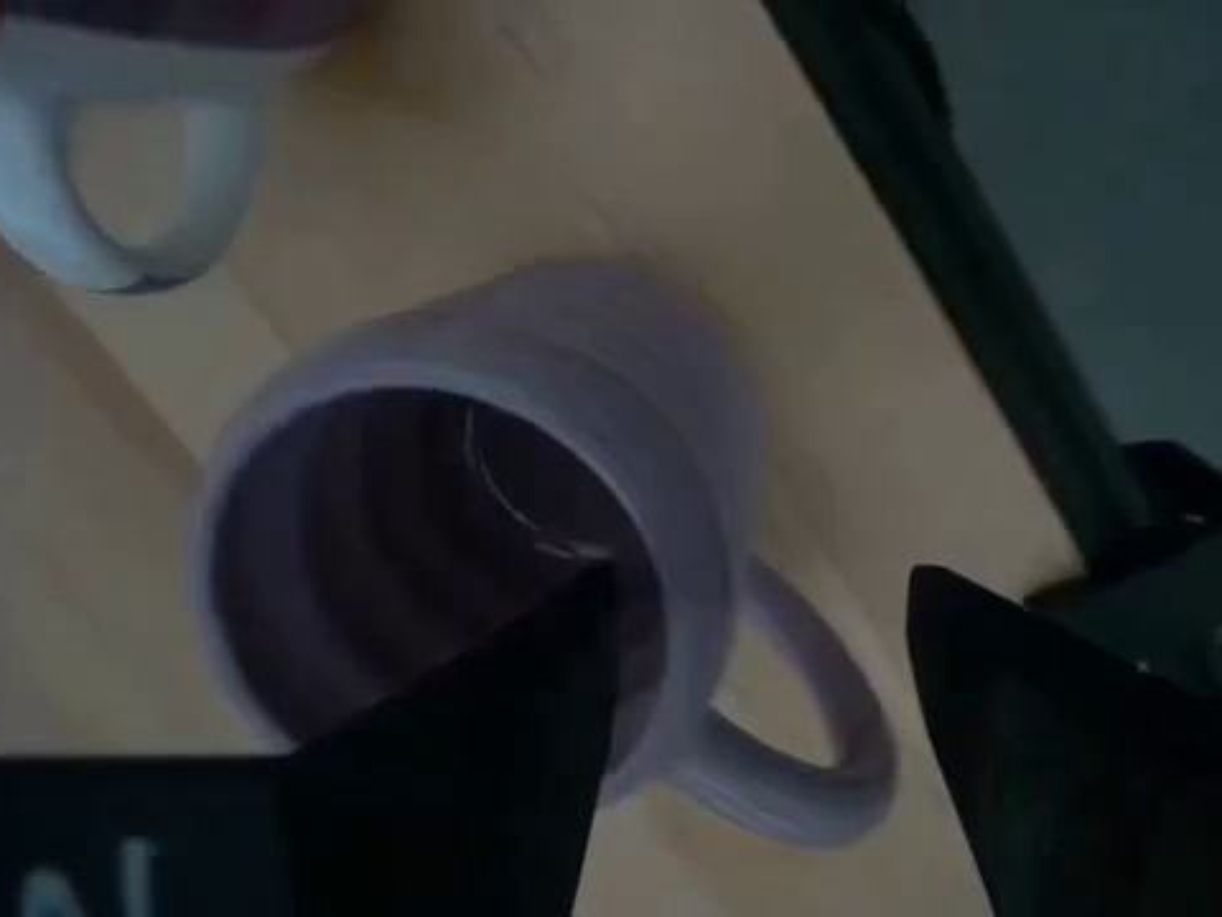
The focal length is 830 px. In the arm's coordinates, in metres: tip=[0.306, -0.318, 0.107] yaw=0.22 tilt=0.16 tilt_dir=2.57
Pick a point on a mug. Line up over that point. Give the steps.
Mug: pixel (507, 441)
Going straight down, the gripper lands at: (792, 441)
Error right in the picture ≈ -0.071 m
Error up in the picture ≈ 0.003 m
Picture right, in the arm's axes = (cos(yaw), sin(yaw)) = (cos(0.22), sin(0.22)) = (0.976, 0.218)
Picture up, in the arm's axes = (-sin(yaw), cos(yaw)) = (-0.218, 0.976)
Move = error right * picture right + error up * picture up = -0.071 * (0.976, 0.218) + 0.003 * (-0.218, 0.976) = (-0.070, -0.013) m
Goal = tip + move = (0.306, -0.318) + (-0.070, -0.013) = (0.236, -0.331) m
Distance to move = sqrt((-0.070)^2 + (-0.013)^2) = 0.071 m
Already lined up (within 0.02 m)? 0.071 >= 0.02, so no
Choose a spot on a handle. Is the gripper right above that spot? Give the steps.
Handle: pixel (795, 801)
Going straight down, the gripper lands at: (792, 441)
Error right in the picture ≈ 0.002 m
Error up in the picture ≈ -0.045 m
Picture right, in the arm's axes = (cos(yaw), sin(yaw)) = (cos(0.22), sin(0.22)) = (0.976, 0.218)
Picture up, in the arm's axes = (-sin(yaw), cos(yaw)) = (-0.218, 0.976)
Move = error right * picture right + error up * picture up = 0.002 * (0.976, 0.218) + (-0.045) * (-0.218, 0.976) = (0.012, -0.043) m
Goal = tip + move = (0.306, -0.318) + (0.012, -0.043) = (0.318, -0.361) m
Distance to move = sqrt(0.012^2 + (-0.043)^2) = 0.045 m
Lined up (within 0.02 m)? 0.045 >= 0.02, so no
